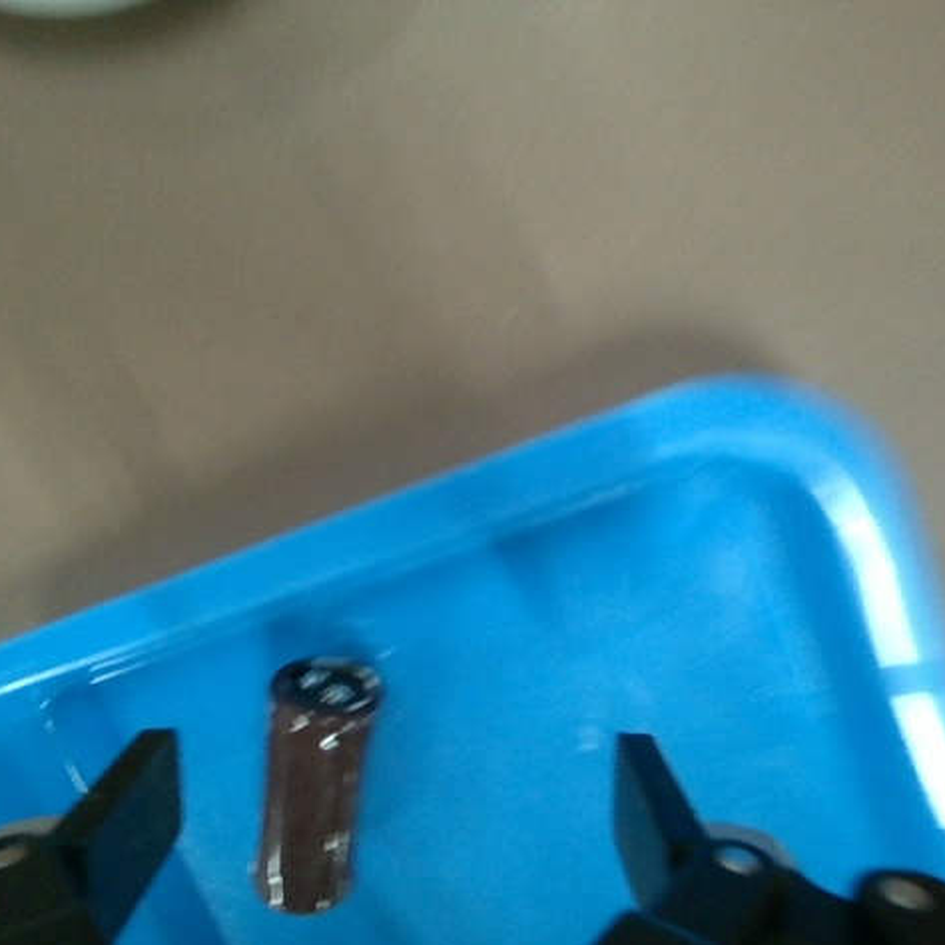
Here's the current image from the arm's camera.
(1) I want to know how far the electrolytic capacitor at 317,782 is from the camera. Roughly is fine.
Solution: Around 19 cm
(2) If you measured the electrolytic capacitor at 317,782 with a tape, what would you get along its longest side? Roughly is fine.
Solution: Around 7 cm
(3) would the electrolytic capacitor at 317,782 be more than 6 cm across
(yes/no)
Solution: No
